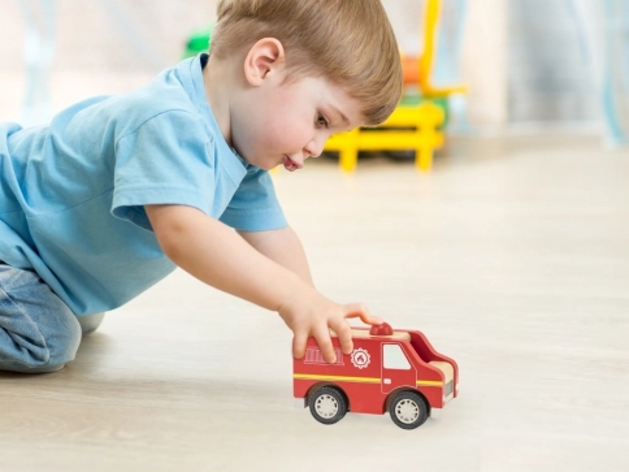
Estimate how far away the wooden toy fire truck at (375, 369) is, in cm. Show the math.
Edge pixels: (293, 369), (458, 380)
True span ≈ 13.4 cm
Span in pixels = √((458 − 293)² + (380 − 369)²) = 165 px
Focal length ≈ 1950 px
Depth = focal length × true span / span in pixels = 1950 × 13.4 / 165 = 158.4 cm
